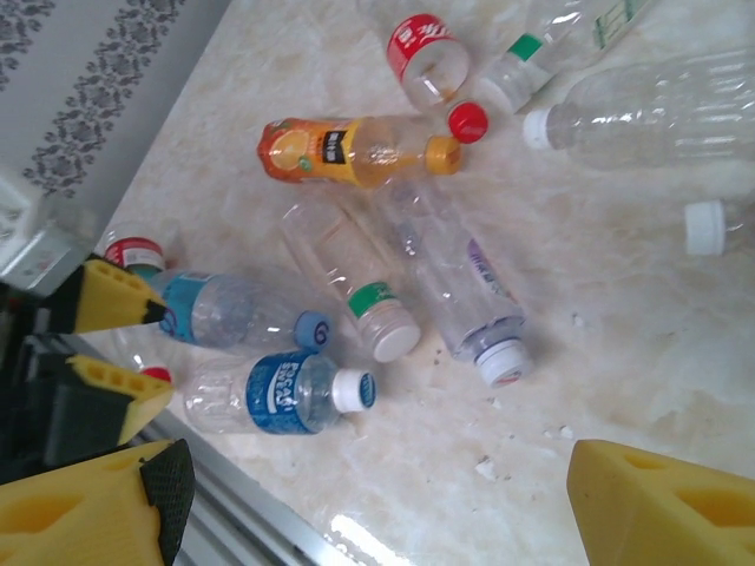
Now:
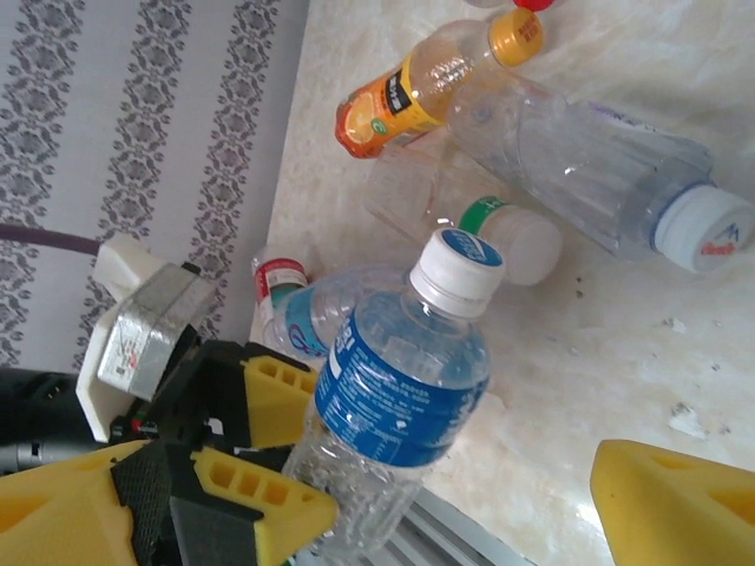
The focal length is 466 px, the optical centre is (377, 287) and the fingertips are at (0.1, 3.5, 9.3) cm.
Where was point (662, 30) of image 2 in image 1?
[535, 201]
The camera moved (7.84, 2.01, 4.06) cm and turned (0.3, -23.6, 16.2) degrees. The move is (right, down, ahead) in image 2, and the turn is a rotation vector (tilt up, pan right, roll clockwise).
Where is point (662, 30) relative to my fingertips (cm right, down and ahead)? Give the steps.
In image 1: (535, 201)
Lens distortion: small
Without the rotation = (535, 201) rotated by (-0.3, 23.6, -16.2) degrees = (754, 98)
Disparity in x = 754 - 662 = 92 px
Pixels from centre = 754 - 377 = 377 px
Depth = (focal length × move right - pixels from centre × move ahead) / disparity = (466 × 7.84 - 377 × 4.06) / 92 = (3653.44 - 1530.62) / 92 = 2122.82 / 92 = 23.1 cm
Right of the camera ≈ 14.4 cm
Down from the camera ≈ -13.0 cm
Offset = (right, down, depth) - fingertips = (14.4, -13.0, 23.1) - (0.1, 3.5, 9.3) = (14.3, -16.5, 13.8) cm
Is that point where the fingertips would close? no
